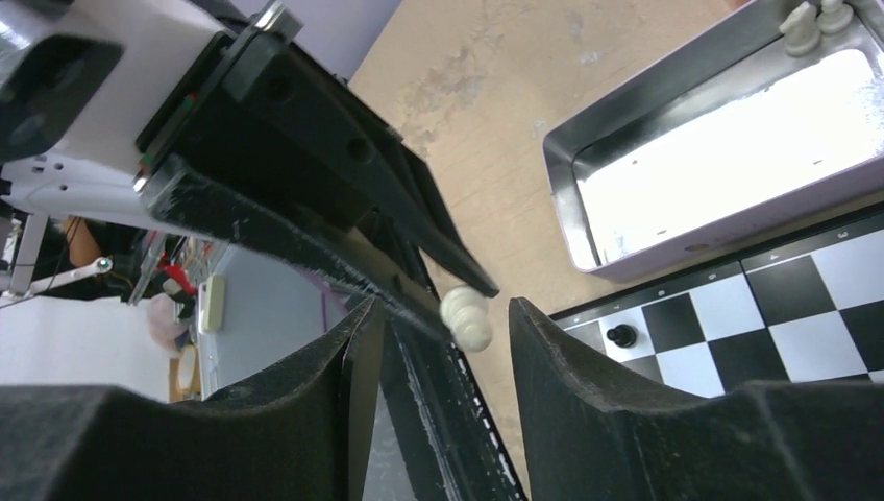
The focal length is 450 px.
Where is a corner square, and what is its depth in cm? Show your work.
Location: (787, 284)
Endpoints: (782, 263), (799, 319)
Span in pixels = √((799 - 782)² + (319 - 263)²) = 59 px
True span ≈ 3.1 cm
Depth = focal length × true span / span in pixels = 450 × 3.1 / 59 = 23.6 cm
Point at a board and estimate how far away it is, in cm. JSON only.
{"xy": [771, 317], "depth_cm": 24.8}
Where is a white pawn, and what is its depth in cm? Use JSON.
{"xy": [800, 28], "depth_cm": 25.9}
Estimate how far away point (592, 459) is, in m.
0.06
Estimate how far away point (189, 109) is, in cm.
14.1
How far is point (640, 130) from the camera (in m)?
0.34
